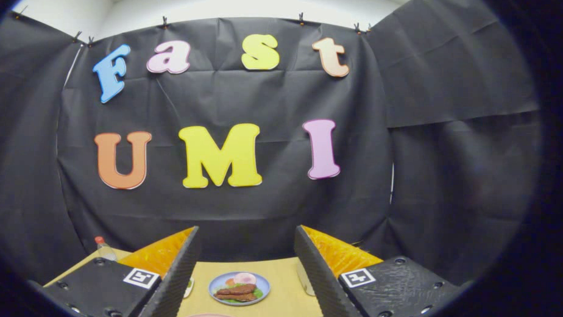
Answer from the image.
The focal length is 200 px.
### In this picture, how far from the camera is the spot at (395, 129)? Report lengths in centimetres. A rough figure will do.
89 cm.

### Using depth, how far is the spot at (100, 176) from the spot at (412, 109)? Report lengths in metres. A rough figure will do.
1.52 m.

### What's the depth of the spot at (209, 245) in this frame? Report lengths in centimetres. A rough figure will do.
76 cm.

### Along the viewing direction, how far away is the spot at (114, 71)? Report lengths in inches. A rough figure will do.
24 in.

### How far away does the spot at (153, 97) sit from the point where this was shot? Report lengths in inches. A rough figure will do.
27 in.

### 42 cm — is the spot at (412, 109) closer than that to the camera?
No.

